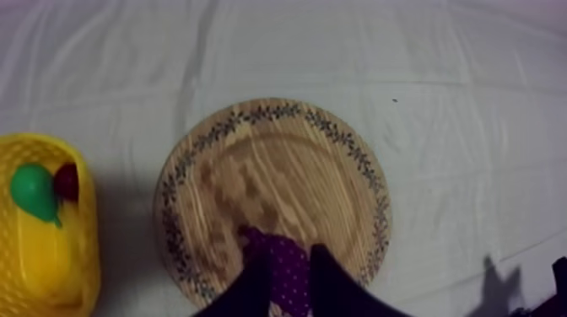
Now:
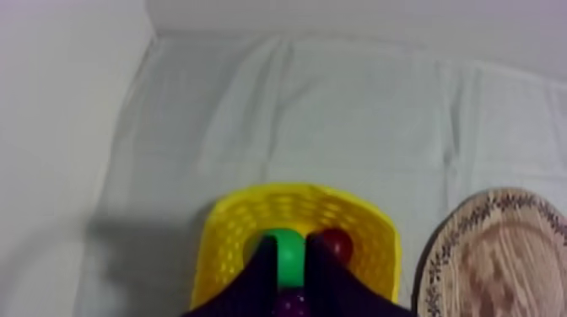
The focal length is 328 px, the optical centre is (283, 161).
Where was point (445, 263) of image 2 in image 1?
[181, 183]
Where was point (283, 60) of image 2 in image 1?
[47, 10]
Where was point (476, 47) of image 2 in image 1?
out of view
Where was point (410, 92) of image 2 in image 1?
[159, 14]
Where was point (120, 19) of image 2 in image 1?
out of view
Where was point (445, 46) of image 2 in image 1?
out of view
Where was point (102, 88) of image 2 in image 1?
out of view
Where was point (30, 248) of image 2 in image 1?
out of view
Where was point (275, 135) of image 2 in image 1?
[35, 85]
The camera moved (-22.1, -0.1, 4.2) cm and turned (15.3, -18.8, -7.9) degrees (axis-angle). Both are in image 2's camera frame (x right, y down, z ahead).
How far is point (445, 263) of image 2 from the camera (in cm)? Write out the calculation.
Match in image 1: (181, 183)
Lens distortion: too large to triangulate
Depth ≈ 38.3 cm
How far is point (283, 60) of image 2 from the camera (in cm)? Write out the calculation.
Match in image 1: (47, 10)
Lens distortion: too large to triangulate
Depth ≈ 55.4 cm
